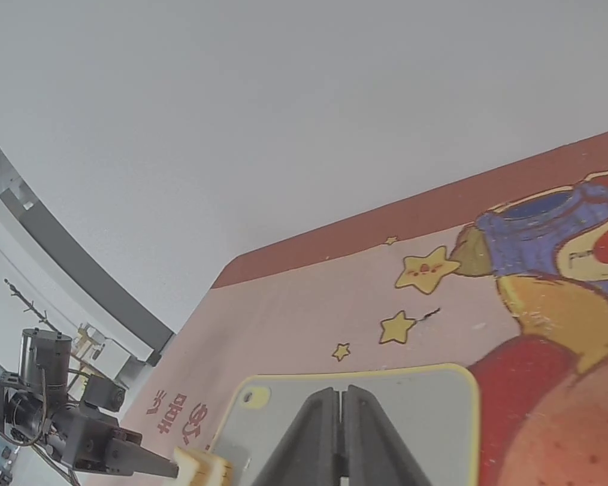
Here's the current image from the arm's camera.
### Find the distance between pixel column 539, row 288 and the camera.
197 millimetres.

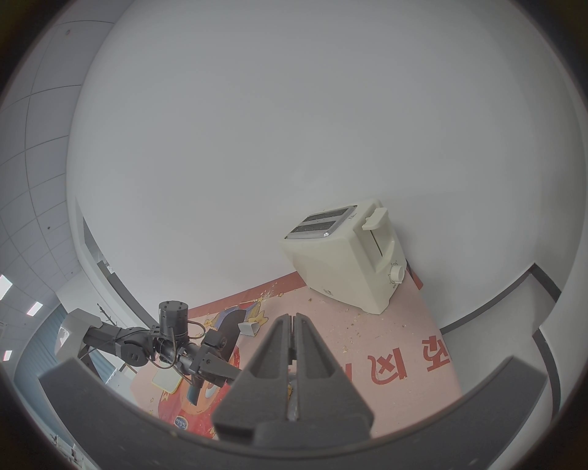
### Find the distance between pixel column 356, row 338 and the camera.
226 millimetres.

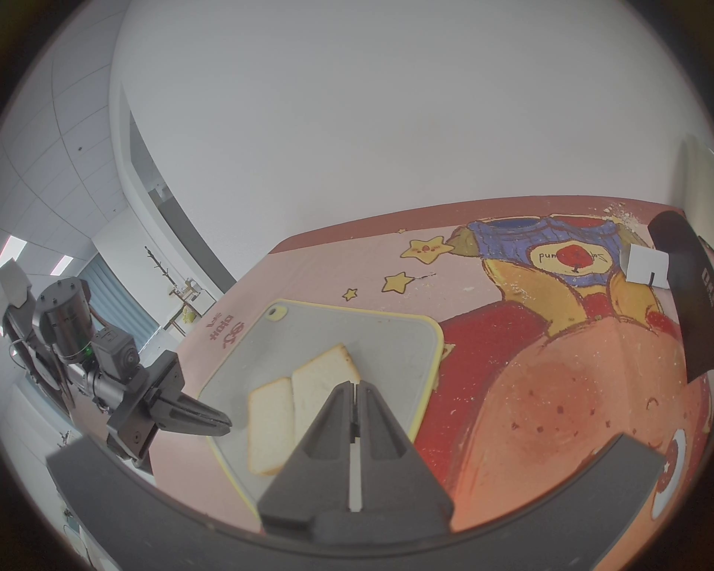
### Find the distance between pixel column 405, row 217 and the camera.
349 millimetres.

